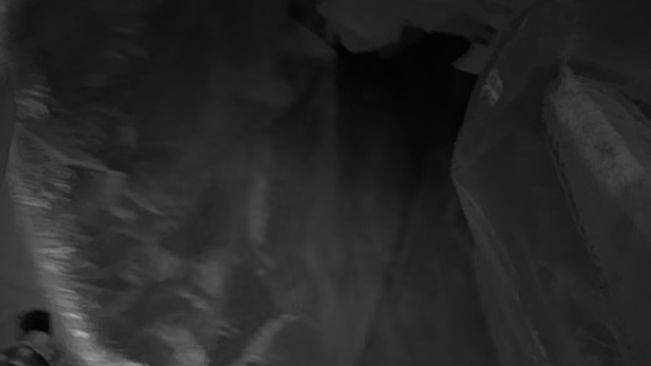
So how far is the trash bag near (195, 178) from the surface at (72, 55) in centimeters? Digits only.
5.3

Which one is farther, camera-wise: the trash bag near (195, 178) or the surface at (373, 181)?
surface at (373, 181)

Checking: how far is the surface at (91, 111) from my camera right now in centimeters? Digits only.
13.5

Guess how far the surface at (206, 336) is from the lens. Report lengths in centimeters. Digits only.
17.5

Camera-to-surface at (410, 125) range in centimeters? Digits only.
31.3

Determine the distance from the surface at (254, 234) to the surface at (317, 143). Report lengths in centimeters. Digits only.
6.0

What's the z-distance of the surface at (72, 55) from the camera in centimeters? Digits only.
12.7

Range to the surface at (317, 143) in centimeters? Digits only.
25.2

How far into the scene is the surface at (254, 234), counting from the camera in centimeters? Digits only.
20.1

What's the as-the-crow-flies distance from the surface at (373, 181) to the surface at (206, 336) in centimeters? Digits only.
11.4

